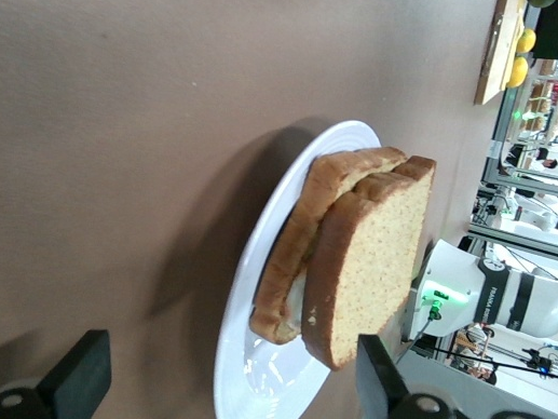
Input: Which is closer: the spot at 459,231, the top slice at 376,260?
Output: the top slice at 376,260
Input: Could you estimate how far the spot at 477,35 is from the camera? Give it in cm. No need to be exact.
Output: about 71 centimetres
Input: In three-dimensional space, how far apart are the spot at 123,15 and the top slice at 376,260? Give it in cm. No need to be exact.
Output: about 18 centimetres
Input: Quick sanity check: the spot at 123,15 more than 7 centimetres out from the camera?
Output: yes
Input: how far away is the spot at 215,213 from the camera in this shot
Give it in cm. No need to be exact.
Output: about 22 centimetres
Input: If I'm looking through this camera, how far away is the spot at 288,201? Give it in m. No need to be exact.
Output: about 0.22 metres
